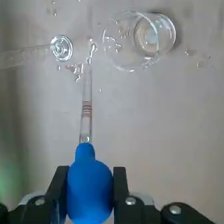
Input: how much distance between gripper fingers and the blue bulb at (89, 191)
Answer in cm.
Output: Roughly 2.7 cm.
